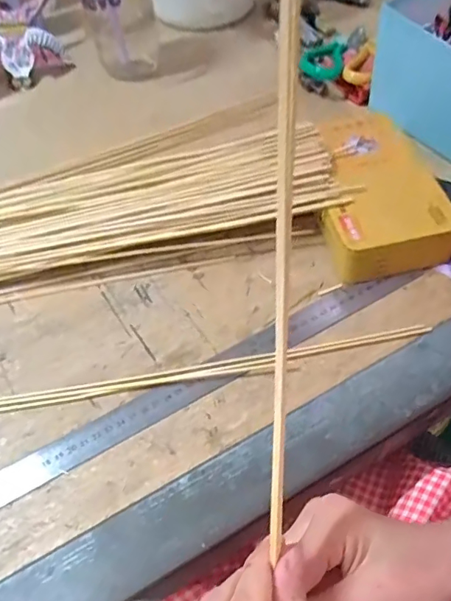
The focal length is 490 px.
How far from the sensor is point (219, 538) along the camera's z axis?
0.969 ft

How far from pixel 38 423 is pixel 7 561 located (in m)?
0.105

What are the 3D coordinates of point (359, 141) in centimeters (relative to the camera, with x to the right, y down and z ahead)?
(13.3, -14.0, 50.9)

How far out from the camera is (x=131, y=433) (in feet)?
1.191

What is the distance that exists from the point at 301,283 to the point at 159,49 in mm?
457

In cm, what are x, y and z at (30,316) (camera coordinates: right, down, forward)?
(-16.8, 2.5, 45.6)

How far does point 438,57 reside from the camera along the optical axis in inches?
18.84

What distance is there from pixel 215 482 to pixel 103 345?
16.1 centimetres

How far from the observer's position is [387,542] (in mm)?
211

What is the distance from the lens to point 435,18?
613mm

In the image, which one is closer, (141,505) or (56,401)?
(141,505)

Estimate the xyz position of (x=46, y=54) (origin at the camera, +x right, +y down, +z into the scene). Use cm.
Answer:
(-22.0, -28.8, 74.2)

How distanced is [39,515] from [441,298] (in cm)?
36.0

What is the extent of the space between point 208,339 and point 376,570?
246 millimetres

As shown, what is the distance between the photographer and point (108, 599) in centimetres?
27.7

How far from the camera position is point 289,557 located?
18.8cm

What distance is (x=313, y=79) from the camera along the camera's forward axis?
2.096ft

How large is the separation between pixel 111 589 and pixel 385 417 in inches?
8.71

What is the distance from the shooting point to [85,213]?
0.504 m
